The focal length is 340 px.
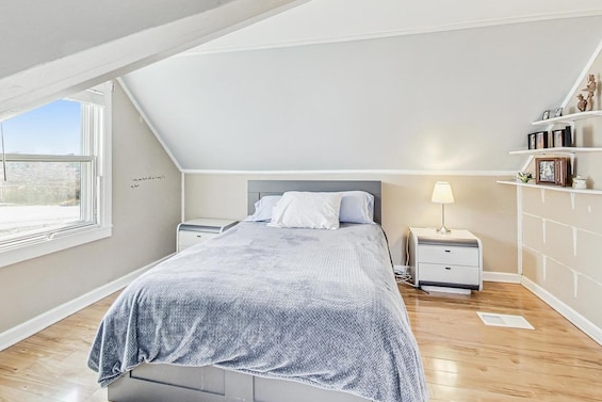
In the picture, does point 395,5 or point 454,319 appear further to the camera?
point 454,319

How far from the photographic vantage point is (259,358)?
1493 millimetres

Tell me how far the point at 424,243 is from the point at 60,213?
128 inches

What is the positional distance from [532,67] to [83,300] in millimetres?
4161

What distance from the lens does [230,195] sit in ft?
14.0

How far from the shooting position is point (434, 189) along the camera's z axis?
3.56 m

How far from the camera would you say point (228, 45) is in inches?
107

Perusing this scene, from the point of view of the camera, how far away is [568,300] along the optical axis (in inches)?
107

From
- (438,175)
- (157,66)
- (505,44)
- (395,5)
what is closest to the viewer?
(395,5)

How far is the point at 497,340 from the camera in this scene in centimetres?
238

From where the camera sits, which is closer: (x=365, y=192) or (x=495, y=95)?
(x=495, y=95)

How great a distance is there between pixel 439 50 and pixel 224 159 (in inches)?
99.9

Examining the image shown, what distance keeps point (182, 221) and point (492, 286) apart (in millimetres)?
3708

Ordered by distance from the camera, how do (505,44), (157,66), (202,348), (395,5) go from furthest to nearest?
(157,66)
(505,44)
(395,5)
(202,348)

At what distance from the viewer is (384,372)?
1.38 meters

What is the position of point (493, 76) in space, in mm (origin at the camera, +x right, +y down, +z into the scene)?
(1567, -1014, 2763)

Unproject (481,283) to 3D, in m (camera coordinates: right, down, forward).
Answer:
(1.66, 0.76, 3.12)

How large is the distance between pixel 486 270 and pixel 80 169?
409 centimetres

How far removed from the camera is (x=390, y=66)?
282 centimetres

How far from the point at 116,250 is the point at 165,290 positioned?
199 centimetres

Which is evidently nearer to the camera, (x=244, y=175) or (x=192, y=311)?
(x=192, y=311)

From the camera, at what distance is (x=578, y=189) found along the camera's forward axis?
243 cm

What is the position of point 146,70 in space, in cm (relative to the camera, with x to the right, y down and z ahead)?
(-143, -120, 310)
